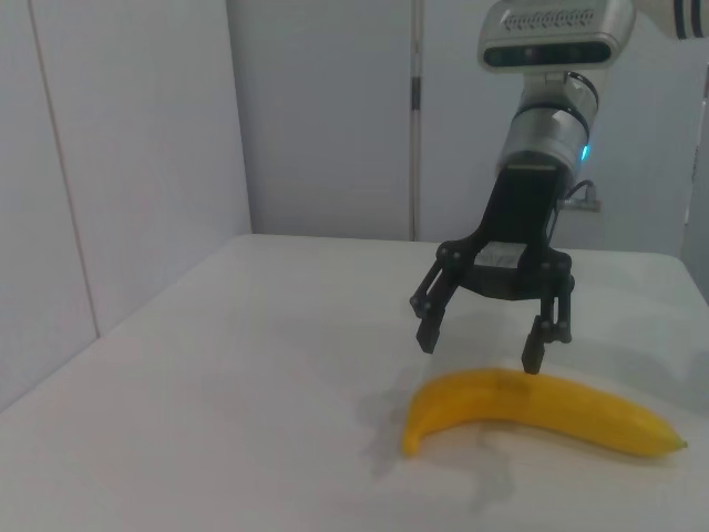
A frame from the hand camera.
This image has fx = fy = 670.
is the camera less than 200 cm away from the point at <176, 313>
yes
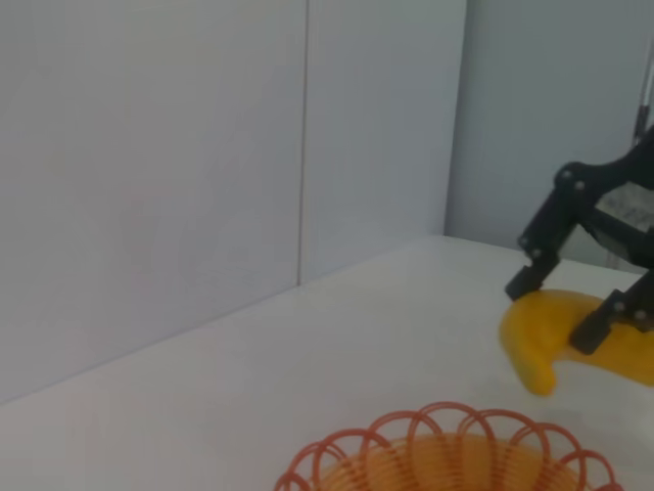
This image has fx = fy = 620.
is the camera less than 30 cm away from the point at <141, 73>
no
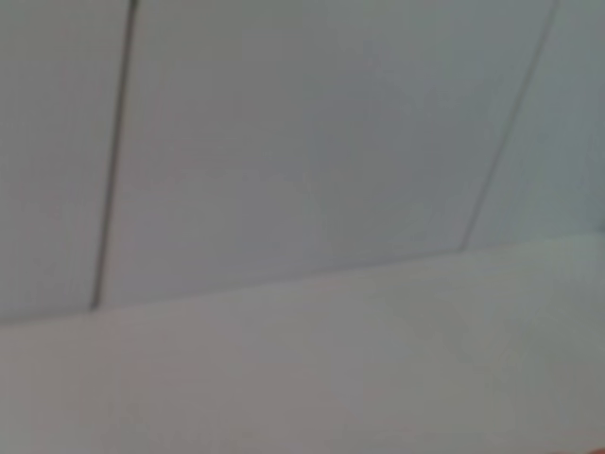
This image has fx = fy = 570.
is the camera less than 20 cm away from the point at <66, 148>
no
